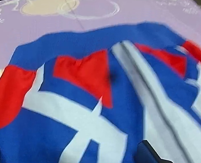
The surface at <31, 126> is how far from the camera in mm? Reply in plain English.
The depth of the surface at <31, 126> is 126 mm.
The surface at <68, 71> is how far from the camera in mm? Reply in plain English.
The depth of the surface at <68, 71> is 160 mm.
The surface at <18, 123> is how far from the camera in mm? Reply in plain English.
The depth of the surface at <18, 123> is 132 mm.
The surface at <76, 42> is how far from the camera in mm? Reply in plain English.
The depth of the surface at <76, 42> is 194 mm.
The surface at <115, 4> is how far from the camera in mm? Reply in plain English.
The depth of the surface at <115, 4> is 426 mm.
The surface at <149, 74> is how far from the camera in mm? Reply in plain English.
The depth of the surface at <149, 74> is 156 mm.
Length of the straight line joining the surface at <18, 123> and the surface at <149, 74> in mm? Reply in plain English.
A string stretched from the surface at <18, 123> to the surface at <149, 74> would measure 123 mm.
